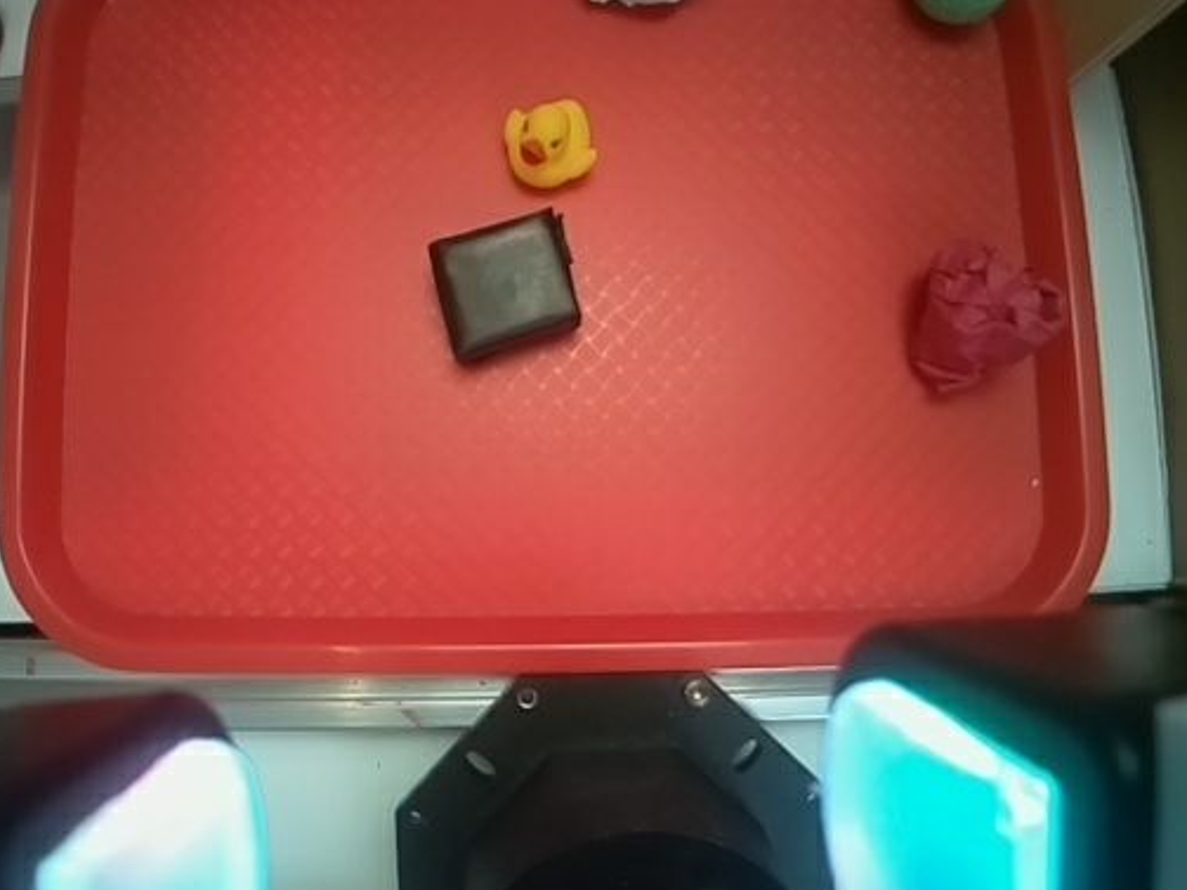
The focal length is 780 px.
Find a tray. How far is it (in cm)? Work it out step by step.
Position in the image: (256, 475)
Opposite edges: (10, 279), (1086, 279)
Size in pixels = 1086 - 10 = 1076 px
Real size ≈ 40.3 cm
Depth = focal length * real size / size in pixels = 780 * 40.3 / 1076 = 29.2 cm
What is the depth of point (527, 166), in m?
0.29
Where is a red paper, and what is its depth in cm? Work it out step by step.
Position in the image: (992, 312)
Opposite edges: (919, 372), (1023, 268)
Size in pixels = sqrt((1023 - 919)^2 + (372 - 268)^2) = 147 px
Real size ≈ 4.9 cm
Depth = focal length * real size / size in pixels = 780 * 4.9 / 147 = 26.0 cm
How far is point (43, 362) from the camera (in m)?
0.28
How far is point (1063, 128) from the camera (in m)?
0.29
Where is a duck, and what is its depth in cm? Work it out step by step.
Position in the image: (551, 152)
Opposite edges: (541, 104), (558, 185)
Size in pixels = sqrt((558 - 541)^2 + (185 - 104)^2) = 83 px
Real size ≈ 2.9 cm
Depth = focal length * real size / size in pixels = 780 * 2.9 / 83 = 27.3 cm
